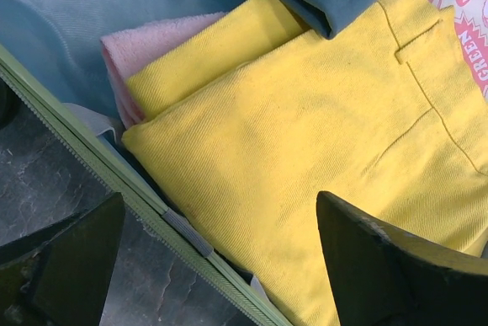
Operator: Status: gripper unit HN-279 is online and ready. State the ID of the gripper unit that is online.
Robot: HN-279
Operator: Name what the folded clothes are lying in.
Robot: An open suitcase
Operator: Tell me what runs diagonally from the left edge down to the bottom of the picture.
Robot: It is the green, zippered edge of a suitcase.
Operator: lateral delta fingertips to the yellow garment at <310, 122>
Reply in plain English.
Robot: Looks like 2.5 inches right.
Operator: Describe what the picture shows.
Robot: Two dark gripper fingers reach over an open, green-edged suitcase holding folded yellow, pink and dark blue fabric items, with a dark floor beside it.
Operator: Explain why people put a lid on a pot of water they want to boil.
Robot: A lid traps heat and steam, so the water boils sooner.
